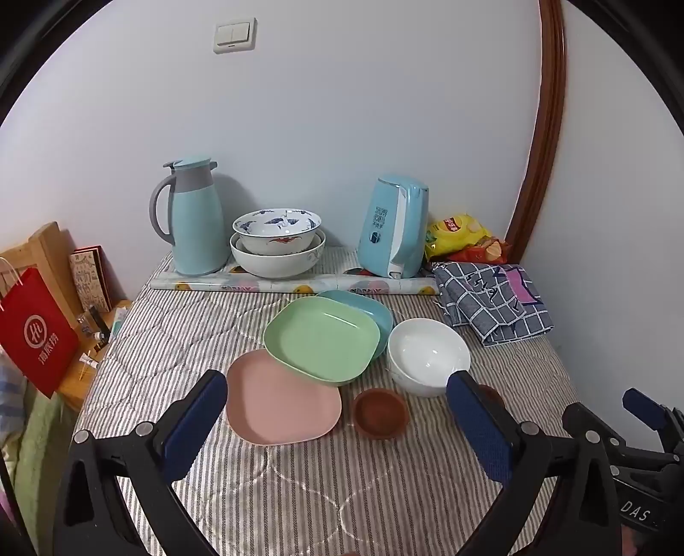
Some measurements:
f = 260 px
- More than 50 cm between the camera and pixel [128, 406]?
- no
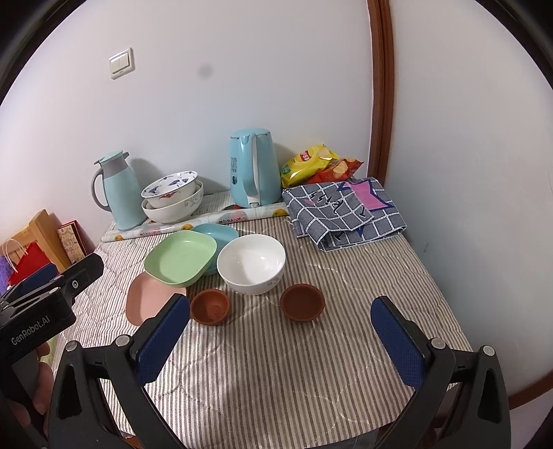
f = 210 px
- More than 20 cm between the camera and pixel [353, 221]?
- yes
